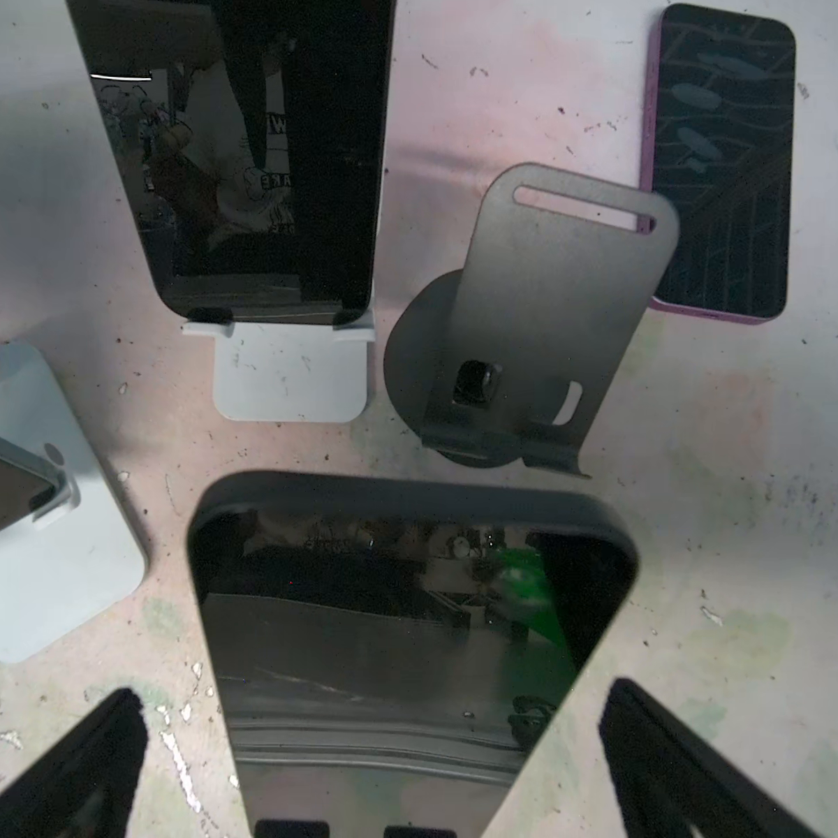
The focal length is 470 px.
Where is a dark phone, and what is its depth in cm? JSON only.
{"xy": [721, 56], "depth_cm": 23.4}
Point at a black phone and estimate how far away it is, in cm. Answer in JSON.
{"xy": [241, 91], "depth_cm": 11.6}
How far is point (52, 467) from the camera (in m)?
0.163
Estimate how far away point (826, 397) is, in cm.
22.7
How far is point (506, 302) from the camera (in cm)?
15.0
